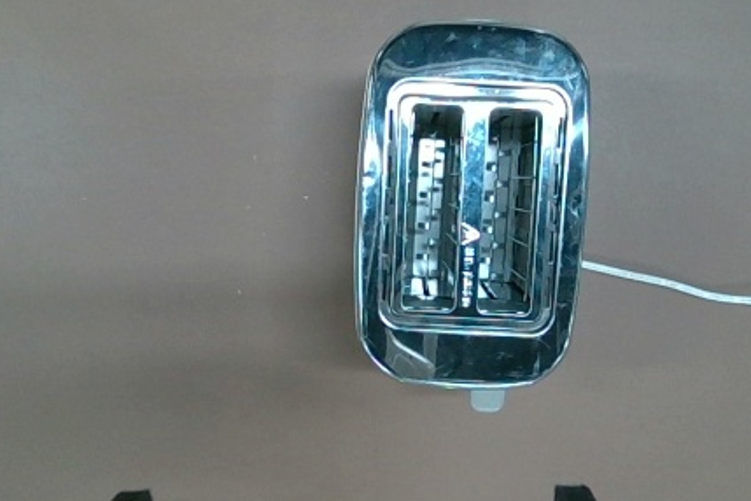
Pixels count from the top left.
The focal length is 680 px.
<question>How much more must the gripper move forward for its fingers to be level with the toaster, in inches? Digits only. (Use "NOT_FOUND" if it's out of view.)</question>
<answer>12.1</answer>
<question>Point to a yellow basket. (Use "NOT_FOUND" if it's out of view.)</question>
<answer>NOT_FOUND</answer>
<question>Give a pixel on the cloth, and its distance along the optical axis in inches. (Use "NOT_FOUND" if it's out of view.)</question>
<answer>NOT_FOUND</answer>
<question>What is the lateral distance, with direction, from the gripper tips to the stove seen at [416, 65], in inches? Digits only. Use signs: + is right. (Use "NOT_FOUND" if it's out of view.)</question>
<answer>NOT_FOUND</answer>
